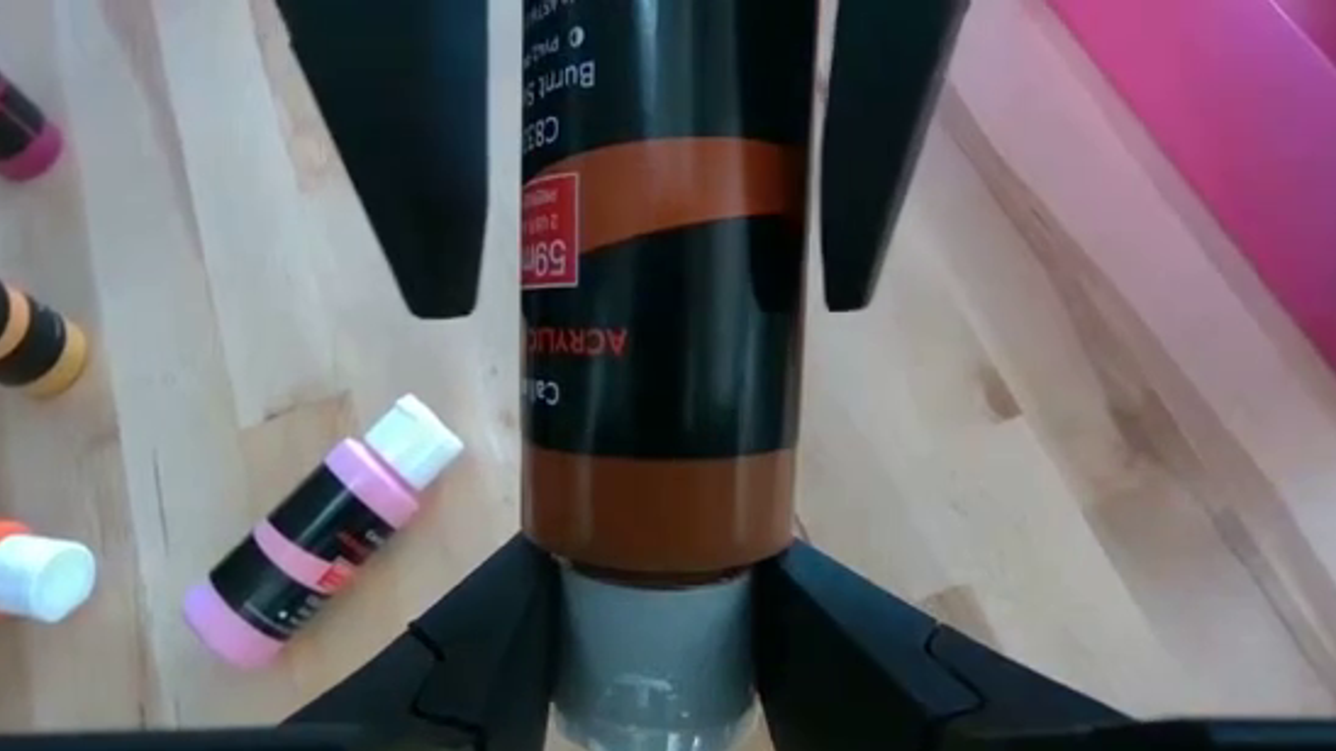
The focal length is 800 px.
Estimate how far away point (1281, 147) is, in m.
0.247
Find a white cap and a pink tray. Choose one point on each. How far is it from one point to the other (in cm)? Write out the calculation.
White cap: at (418, 447), depth ≈ 25.9 cm
Pink tray: at (1242, 74), depth ≈ 25.0 cm
Gap across the image ≈ 28.9 cm
Depth gap = 25.9 - 25.0 = 0.9 cm
Distance = sqrt(gap across the image^2 + depth gap^2) = sqrt(28.9^2 + 0.9^2) = 28.9 cm
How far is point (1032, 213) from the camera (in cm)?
29.2
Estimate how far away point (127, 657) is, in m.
0.272
